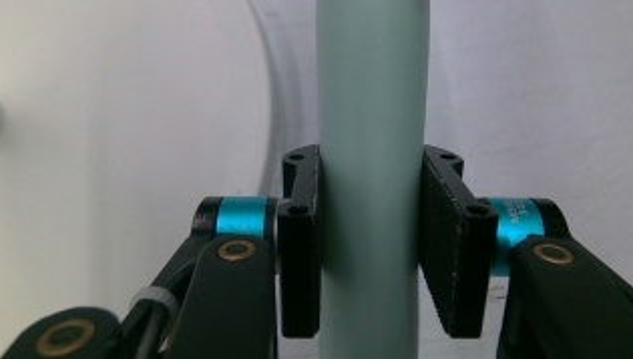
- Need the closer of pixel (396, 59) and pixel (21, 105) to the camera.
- pixel (396, 59)
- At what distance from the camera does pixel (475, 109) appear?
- 15.8 cm
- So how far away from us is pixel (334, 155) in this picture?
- 9.5 cm
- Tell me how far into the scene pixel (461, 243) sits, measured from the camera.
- 7.6 cm
